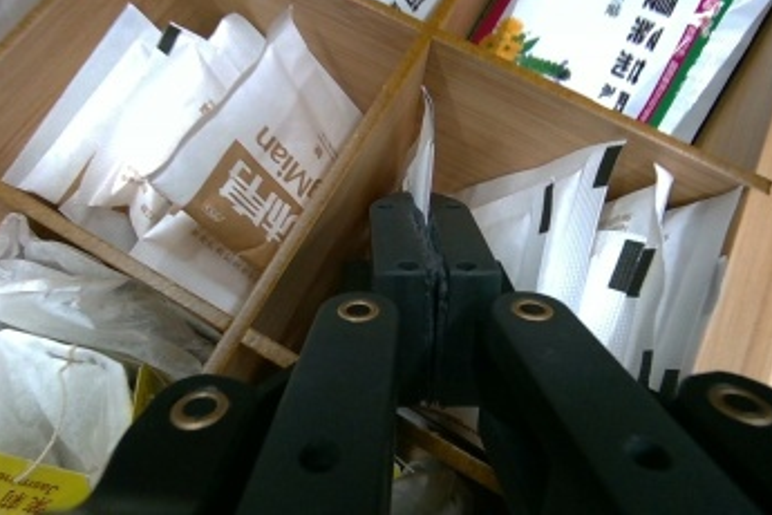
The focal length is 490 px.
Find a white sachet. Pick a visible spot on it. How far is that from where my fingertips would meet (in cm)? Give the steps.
Where the fingertips would meet: at (401, 225), depth ≈ 10.8 cm
White sachet: at (43, 397), depth ≈ 8.6 cm
Ahead = object depth − fingertip depth = 8.6 − 10.8 = -2.2 cm
Right of the fingertips ≈ -6.5 cm
Down from the fingertips ≈ 3.2 cm
Total distance = √(ahead² + right² + down²) = √((-2.2)² + (-6.5)² + 3.2²) = 7.6 cm
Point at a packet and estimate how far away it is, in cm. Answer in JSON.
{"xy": [242, 173], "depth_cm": 10.4}
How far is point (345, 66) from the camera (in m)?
0.12
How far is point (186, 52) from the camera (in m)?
0.11
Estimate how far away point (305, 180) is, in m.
0.12
